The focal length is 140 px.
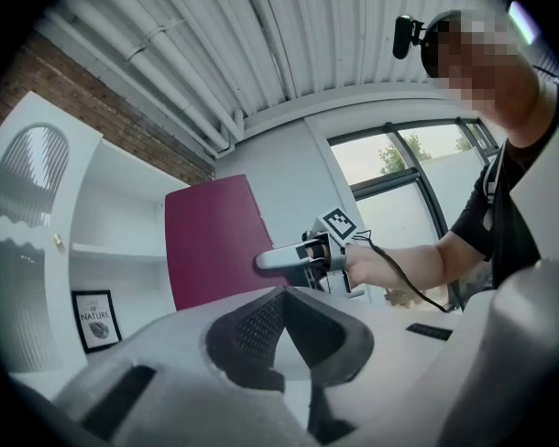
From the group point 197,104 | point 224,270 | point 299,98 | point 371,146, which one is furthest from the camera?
point 371,146

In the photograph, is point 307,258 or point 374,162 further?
point 374,162

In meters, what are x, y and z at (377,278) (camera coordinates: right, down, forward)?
(0.171, 0.100, 0.206)

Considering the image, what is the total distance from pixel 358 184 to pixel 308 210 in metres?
0.65

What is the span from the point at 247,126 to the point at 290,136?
0.45 metres

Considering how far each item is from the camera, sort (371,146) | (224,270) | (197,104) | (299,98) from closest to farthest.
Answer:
(224,270)
(197,104)
(299,98)
(371,146)

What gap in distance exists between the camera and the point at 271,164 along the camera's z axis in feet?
3.94

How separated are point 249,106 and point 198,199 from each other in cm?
145.7

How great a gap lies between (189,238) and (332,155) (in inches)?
46.92

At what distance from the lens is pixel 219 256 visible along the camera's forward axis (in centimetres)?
20.4

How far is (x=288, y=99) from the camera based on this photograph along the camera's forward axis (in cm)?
115.5

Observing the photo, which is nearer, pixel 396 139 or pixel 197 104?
pixel 197 104

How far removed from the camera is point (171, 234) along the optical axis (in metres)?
0.21

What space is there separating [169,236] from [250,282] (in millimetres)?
165

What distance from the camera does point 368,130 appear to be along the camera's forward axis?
130.3 cm

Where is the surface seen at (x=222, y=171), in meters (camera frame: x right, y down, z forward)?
(-0.609, -0.544, 1.357)

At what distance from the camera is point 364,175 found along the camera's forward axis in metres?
1.26

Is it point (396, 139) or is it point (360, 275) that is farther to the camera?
point (396, 139)

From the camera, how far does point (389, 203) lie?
112.8 centimetres

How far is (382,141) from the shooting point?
4.167 feet

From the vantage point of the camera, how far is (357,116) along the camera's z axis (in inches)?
44.13

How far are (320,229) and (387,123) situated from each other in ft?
6.59

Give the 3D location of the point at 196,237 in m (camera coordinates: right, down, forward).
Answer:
(-0.138, 0.024, 0.212)
